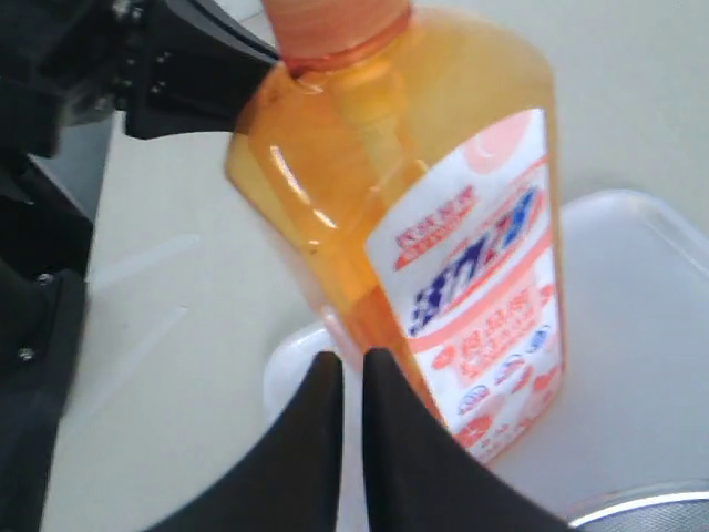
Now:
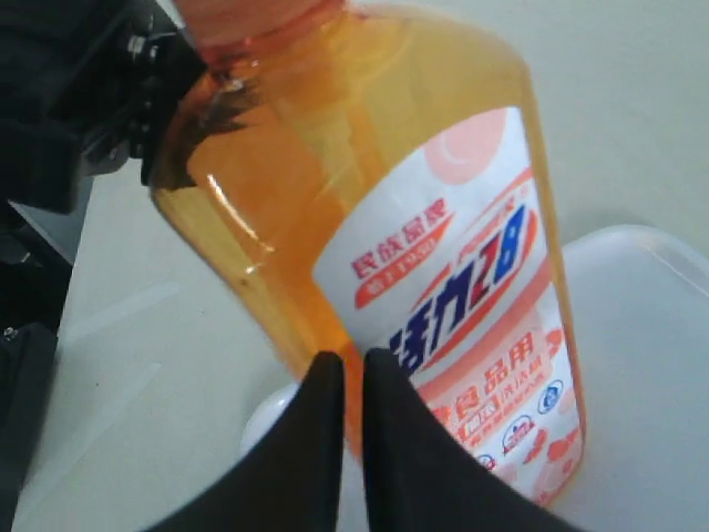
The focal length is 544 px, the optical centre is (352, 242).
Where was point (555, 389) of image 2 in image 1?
[543, 333]
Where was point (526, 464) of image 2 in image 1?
[514, 394]
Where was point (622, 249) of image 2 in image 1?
[611, 211]
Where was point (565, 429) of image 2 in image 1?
[548, 365]
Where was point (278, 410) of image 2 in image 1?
[296, 350]
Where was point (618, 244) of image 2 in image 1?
[608, 206]
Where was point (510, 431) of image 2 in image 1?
[503, 367]
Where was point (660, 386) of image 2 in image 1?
[636, 333]
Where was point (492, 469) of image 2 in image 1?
[485, 397]
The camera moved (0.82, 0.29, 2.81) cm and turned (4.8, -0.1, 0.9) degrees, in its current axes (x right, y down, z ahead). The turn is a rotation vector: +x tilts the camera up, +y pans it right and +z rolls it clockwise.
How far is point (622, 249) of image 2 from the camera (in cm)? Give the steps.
Match in image 1: (611, 211)
Lens distortion: small
Corrected for the turn = (611, 211) rotated by (-4.8, 0.1, -0.9) degrees = (612, 253)
Parallax in x = 612 - 622 = -10 px
Pixels from centre = 612 - 352 = 260 px
Depth = (focal length × move right - pixels from centre × move ahead) / parallax = (544 × 0.82 - 260 × 2.81) / (-10) = (446.08 - 730.6) / (-10) = -284.52 / (-10) = 28.5 cm
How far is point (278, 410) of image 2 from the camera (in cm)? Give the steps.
Match in image 1: (296, 350)
Lens distortion: small
Corrected for the turn = (296, 350) rotated by (-4.8, 0.1, -0.9) degrees = (298, 399)
Parallax in x = 298 - 278 = 20 px
Pixels from centre = 298 - 352 = -54 px
Depth = (focal length × move right - pixels from centre × move ahead) / parallax = (544 × 0.82 - (-54) × 2.81) / 20 = (446.08 - (-151.74)) / 20 = 597.82 / 20 = 29.9 cm
